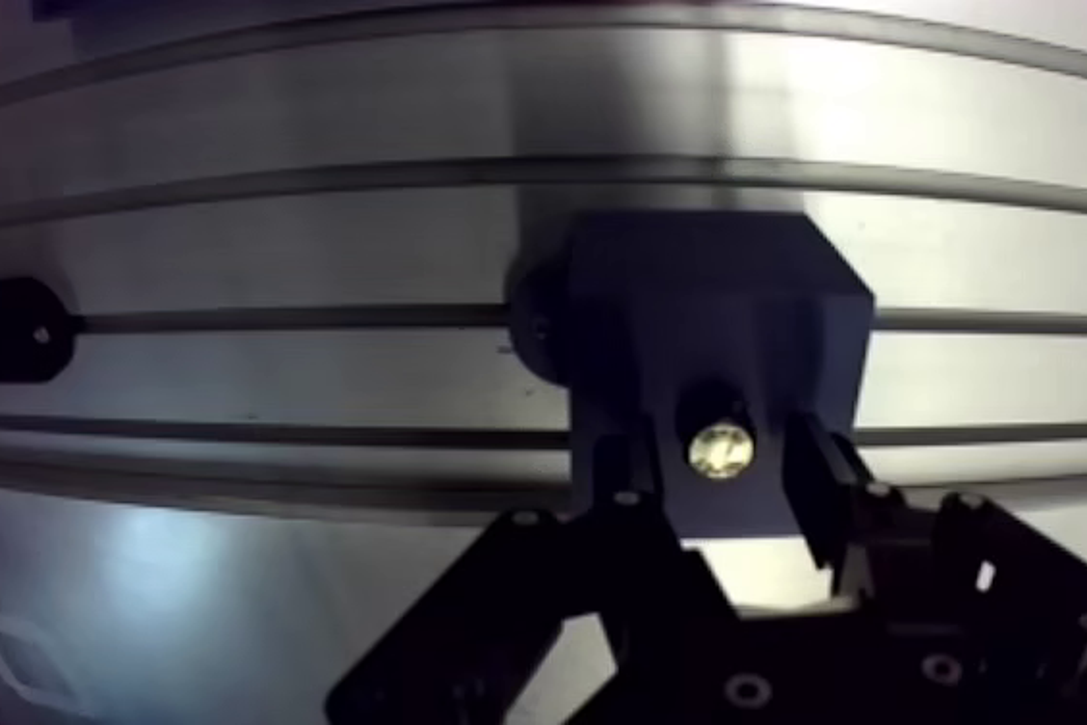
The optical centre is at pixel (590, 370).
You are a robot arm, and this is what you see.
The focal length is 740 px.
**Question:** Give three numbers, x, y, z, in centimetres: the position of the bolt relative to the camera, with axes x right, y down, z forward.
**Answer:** [3.1, 2.0, 17.7]

